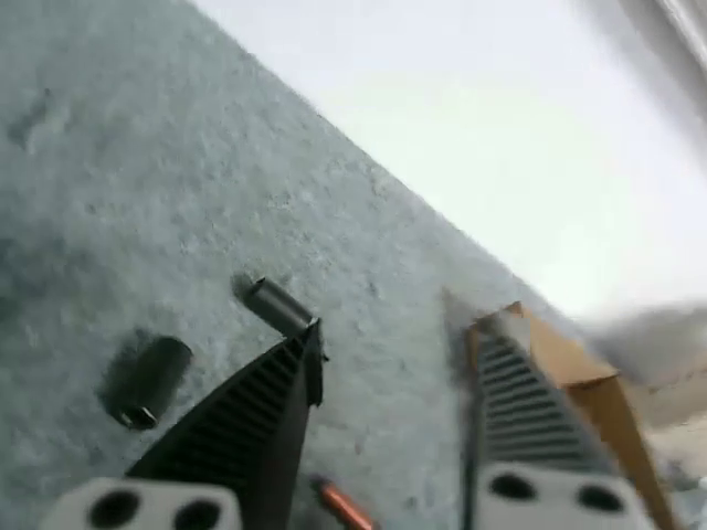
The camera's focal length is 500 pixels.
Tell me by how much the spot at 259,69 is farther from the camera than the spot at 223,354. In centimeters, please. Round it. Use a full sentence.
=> The offset in depth of the spot at 259,69 relative to the spot at 223,354 is 15 cm.
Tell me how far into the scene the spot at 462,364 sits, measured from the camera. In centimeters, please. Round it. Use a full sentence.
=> The spot at 462,364 is at a depth of 37 cm.
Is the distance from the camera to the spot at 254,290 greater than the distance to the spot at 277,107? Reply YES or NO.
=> NO
